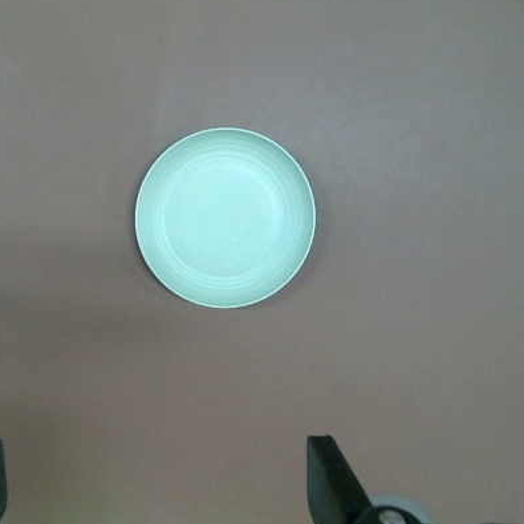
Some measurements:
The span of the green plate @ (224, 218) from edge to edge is 22.6 centimetres.
